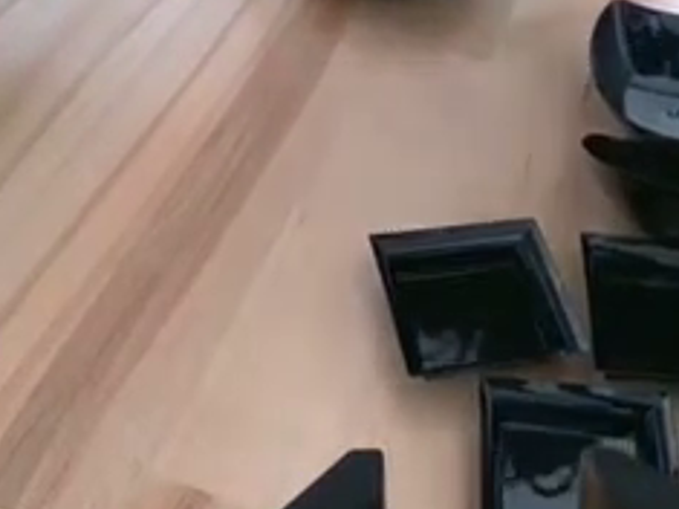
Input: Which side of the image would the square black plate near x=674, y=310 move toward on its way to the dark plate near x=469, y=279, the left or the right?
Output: left
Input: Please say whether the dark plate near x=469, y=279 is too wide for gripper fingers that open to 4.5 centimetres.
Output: yes
